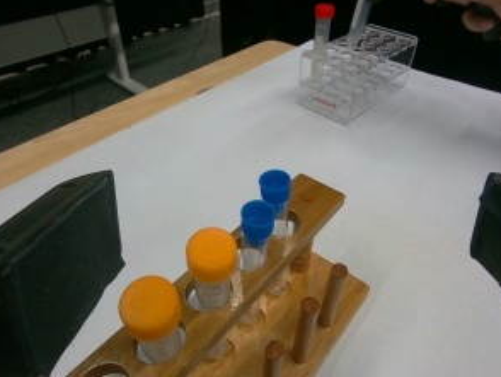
### Express, in the camera's frame, the shift needed to bring the blue cap at (256, 210) to the location of the red cap at (324, 7): left/right, up/down, forward/back.
0.075 metres to the right, then 0.206 metres up, then 0.248 metres forward

### Across the image, toward the blue cap at (256, 210), which way does the orange-capped tube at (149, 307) need to go? Left or right?
Right

### In this photo, which way must the orange-capped tube travel vertically to reach the blue cap at (256, 210): up or down?
Up

